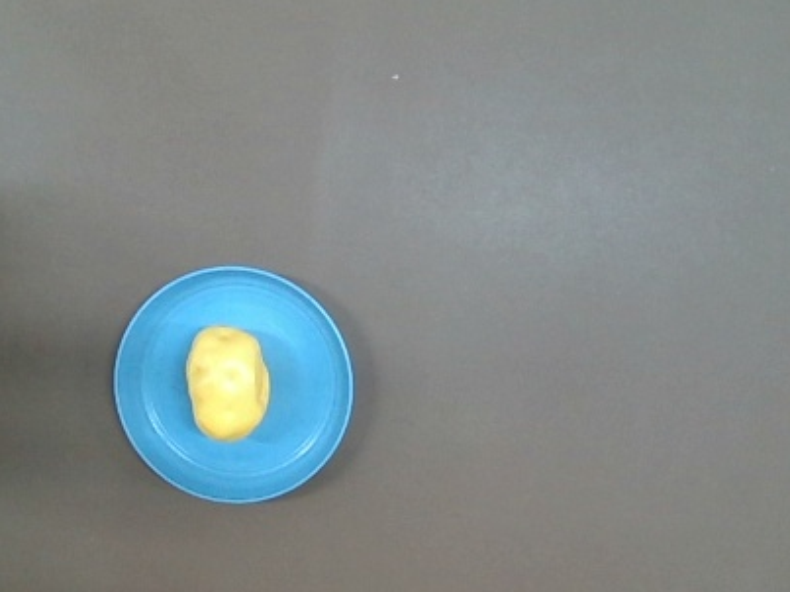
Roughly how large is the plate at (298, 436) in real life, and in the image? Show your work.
Physical size ≈ 19.8 cm
Edges: (114, 385), (351, 385)
Size in pixels = 351 - 114 = 237 px
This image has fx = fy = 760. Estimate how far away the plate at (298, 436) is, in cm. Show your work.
Depth = focal length * physical size / size in pixels = 760 * 19.8 / 237 = 63.5 cm
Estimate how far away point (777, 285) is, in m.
0.627
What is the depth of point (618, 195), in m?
0.619
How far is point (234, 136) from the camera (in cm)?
61.9
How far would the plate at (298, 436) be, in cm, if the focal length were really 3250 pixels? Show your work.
Depth = focal length * physical size / size in pixels = 3250 * 19.8 / 237 = 271.5 cm
